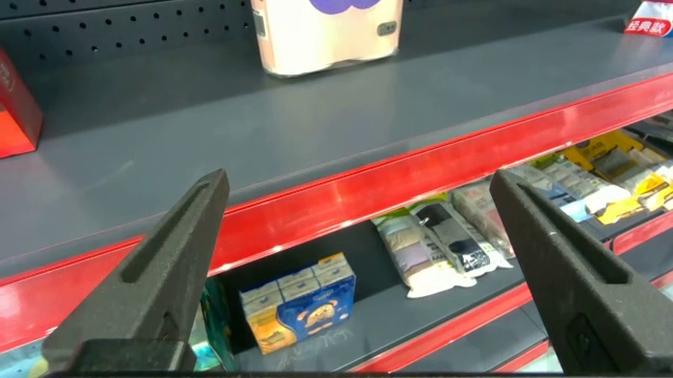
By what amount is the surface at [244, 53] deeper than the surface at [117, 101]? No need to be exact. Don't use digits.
seventy-eight millimetres
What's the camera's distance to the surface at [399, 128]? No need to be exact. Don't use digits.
two hundred eighty-one millimetres
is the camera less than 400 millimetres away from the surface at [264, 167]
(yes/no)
yes
